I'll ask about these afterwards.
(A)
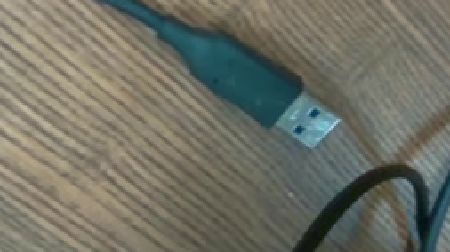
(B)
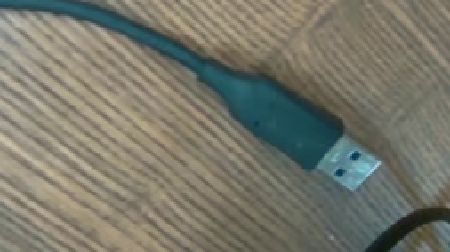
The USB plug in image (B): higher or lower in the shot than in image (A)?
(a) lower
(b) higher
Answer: (a) lower
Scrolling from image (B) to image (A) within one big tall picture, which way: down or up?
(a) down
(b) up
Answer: (a) down
